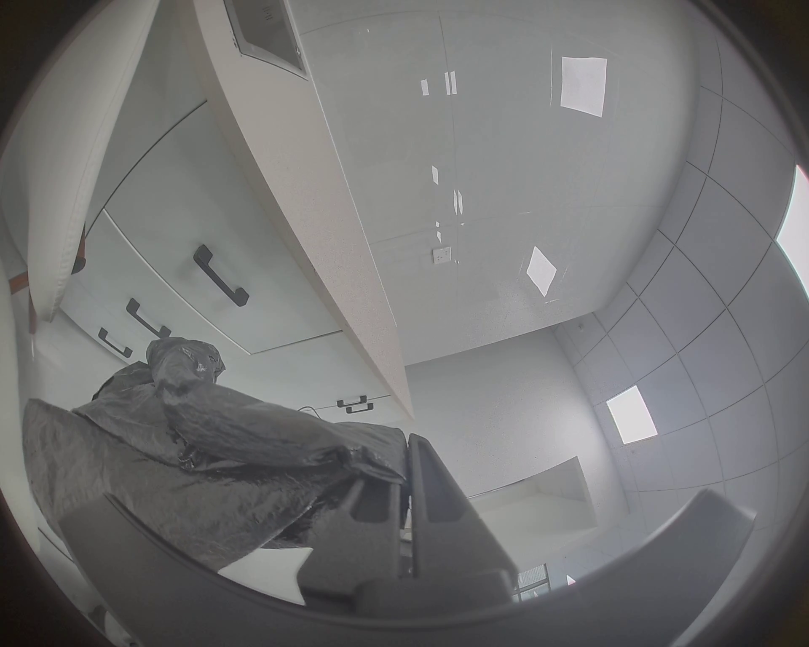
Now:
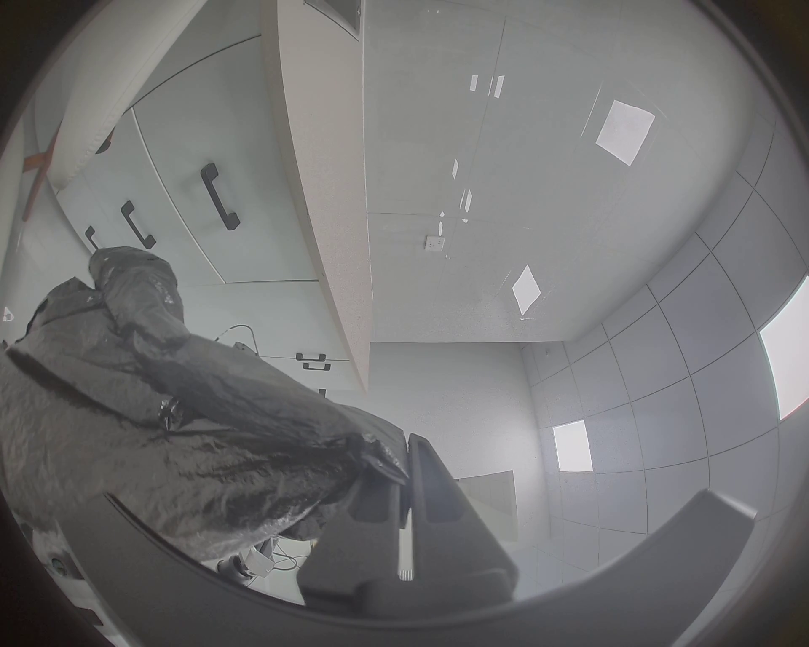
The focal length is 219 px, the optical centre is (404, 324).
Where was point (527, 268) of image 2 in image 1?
[536, 249]
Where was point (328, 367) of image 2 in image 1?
[370, 406]
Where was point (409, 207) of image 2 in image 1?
[406, 226]
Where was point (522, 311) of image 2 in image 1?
[544, 293]
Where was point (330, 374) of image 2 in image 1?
[374, 412]
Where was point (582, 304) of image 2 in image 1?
[602, 269]
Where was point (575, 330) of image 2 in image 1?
[602, 296]
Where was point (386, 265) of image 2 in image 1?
[400, 288]
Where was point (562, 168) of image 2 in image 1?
[542, 142]
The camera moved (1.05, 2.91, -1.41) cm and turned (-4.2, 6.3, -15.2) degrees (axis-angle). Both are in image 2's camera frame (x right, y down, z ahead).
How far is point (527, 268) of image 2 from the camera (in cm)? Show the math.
In image 1: (536, 249)
Lens distortion: too large to triangulate
Estimated depth ≈ 115.0 cm
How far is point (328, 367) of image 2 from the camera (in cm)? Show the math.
In image 1: (370, 406)
Lens distortion: small
Without the rotation = (370, 406) rotated by (4.2, -6.3, 15.2) degrees = (328, 375)
Parallax in y = 375 - 367 = 8 px, too small to triangulate
Estimated depth ≈ 76.1 cm
